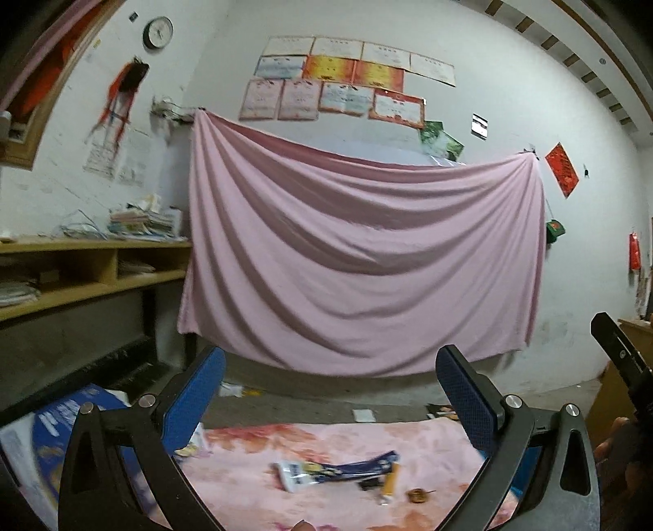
Input: How much farther from the viewer is pixel x=198, y=206 than pixel x=181, y=435? Tell me briefly.
Output: 35 inches more distance.
Input: how far between pixel x=345, y=379 and pixel x=181, y=435
Tell me briefly.
Output: Roughly 47 inches.
Input: What depth would a depth sensor at the camera report for pixel x=394, y=379? Tell me briefly.
Output: The camera is 46 inches from pixel x=394, y=379.
Input: Depth estimate for pixel x=423, y=333, please. Tell me briefly.
Output: 41 inches from the camera.
Input: Is pixel x=264, y=239 less than 90 inches from the camera? Answer yes or no.
Output: yes
Input: How far away does pixel x=345, y=379 sit from the point where this was shot? Tell me briefly.
Output: Depth: 46 inches.
Input: For this image, determine the depth of pixel x=305, y=138. Tell me briefly.
Output: 42 inches or so.
